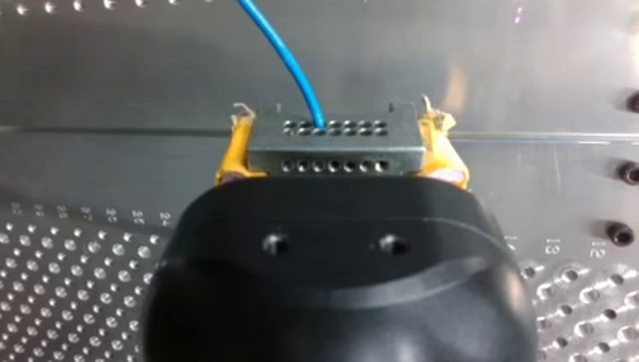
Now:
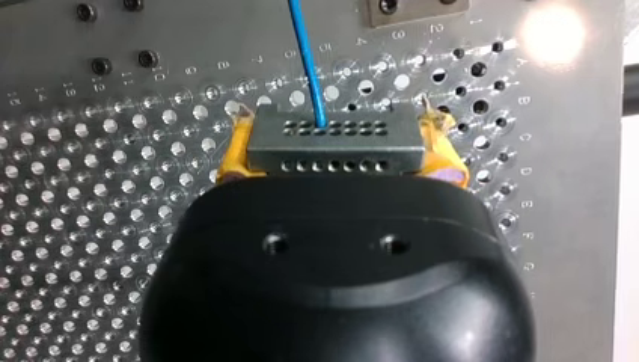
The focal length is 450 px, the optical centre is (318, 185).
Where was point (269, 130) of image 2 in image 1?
moved
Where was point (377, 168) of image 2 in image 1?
moved
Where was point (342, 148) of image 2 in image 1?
moved
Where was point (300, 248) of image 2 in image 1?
on the gripper
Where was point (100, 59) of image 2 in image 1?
[622, 227]
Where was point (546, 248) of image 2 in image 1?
out of view
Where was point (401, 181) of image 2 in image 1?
on the gripper
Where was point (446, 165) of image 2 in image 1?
moved
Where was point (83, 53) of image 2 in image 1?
[594, 212]
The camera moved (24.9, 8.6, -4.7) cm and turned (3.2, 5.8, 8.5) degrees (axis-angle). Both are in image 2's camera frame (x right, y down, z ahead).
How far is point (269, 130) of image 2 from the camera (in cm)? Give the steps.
Match in image 1: it moved, so can't triangulate
Depth by eye: about 12.7 cm
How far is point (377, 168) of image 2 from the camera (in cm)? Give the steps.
Match in image 1: it moved, so can't triangulate
Depth by eye: about 12.2 cm
